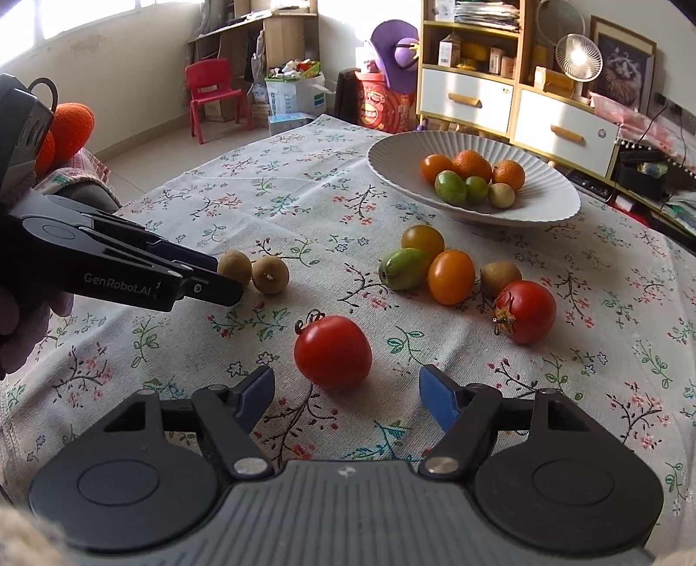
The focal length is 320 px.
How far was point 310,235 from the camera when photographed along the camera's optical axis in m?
0.261

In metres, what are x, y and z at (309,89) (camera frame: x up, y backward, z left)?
(1.031, -1.376, 0.177)

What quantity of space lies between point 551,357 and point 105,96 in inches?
100.98

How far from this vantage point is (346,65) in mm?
1432

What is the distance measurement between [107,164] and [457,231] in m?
2.271

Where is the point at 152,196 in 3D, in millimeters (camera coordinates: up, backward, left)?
(125, -341, 242)

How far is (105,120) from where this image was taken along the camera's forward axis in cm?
151.8

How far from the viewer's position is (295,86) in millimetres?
1329

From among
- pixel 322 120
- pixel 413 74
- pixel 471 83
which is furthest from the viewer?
pixel 413 74

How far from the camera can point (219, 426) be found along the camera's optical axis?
2.72 inches

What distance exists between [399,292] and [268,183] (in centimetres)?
21.1

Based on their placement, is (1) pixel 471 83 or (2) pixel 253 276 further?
(1) pixel 471 83

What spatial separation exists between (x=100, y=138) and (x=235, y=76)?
3.393ft

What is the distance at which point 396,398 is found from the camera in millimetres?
155

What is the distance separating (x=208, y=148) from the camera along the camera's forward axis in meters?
1.471

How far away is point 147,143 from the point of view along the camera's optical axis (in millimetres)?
1794

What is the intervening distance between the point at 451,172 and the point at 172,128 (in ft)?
7.935

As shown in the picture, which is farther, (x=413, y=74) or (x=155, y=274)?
(x=413, y=74)

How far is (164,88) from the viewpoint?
1.718 metres

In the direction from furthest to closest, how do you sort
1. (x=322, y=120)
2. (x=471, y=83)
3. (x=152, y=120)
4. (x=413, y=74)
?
(x=152, y=120) > (x=413, y=74) > (x=471, y=83) > (x=322, y=120)

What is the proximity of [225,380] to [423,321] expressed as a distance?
119 millimetres

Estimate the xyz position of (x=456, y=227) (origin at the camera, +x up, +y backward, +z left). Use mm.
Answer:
(58, -261, -94)

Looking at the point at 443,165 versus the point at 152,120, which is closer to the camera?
the point at 443,165
